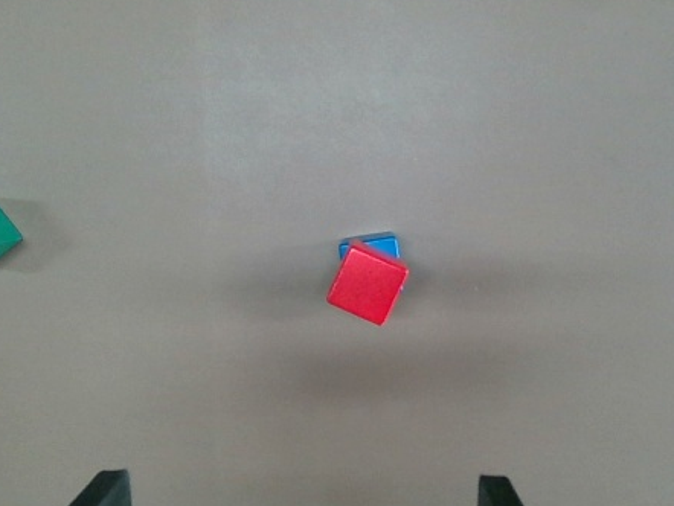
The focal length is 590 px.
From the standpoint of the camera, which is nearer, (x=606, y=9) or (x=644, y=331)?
(x=606, y=9)

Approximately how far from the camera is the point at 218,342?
1.855 feet

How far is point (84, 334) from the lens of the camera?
0.570 meters

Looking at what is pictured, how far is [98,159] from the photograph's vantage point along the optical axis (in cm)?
54.6

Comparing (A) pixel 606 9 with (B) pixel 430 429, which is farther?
(B) pixel 430 429

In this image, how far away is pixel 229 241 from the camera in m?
0.552

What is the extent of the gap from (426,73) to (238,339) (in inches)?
11.76

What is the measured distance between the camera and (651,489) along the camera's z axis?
0.567m

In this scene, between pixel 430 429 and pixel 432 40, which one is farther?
pixel 430 429

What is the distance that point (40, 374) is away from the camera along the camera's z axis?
22.72 inches

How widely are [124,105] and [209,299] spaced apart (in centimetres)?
19.2

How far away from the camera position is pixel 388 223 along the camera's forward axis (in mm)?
543

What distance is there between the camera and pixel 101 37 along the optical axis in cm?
53.1

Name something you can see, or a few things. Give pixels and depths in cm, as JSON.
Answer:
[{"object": "red block", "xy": [366, 284], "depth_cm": 45.0}]

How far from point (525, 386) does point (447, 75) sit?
0.980ft

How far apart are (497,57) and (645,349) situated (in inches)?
12.04

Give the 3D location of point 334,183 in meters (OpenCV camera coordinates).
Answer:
(-0.002, -0.063, 0.540)

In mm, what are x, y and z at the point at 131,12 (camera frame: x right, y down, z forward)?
(-181, -211, 527)
